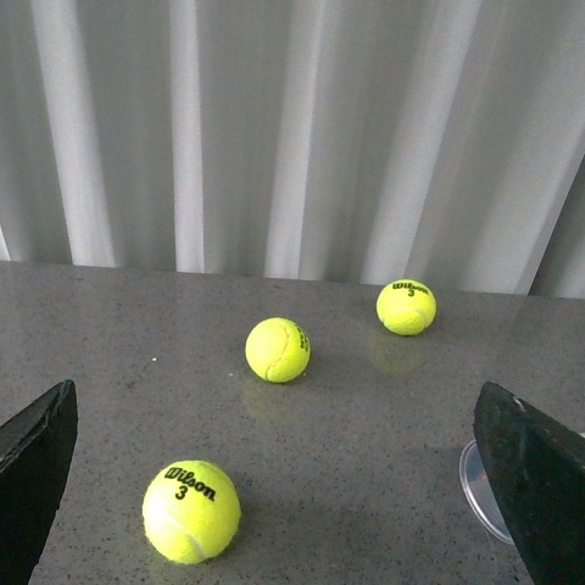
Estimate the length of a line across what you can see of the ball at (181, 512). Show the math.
True size ≈ 6.7 cm
Endpoints: (143, 512), (240, 512)
Size in the image = 240 - 143 = 97 px
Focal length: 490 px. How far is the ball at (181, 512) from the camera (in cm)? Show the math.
Distance = focal length × true size / size in the image = 490 × 6.7 / 97 = 33.8 cm
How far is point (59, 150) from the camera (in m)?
0.630
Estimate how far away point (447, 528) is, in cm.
37.3
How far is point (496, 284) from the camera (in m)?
0.705
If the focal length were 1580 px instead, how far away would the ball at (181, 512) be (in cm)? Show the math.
Distance = focal length × true size / size in the image = 1580 × 6.7 / 97 = 109.1 cm
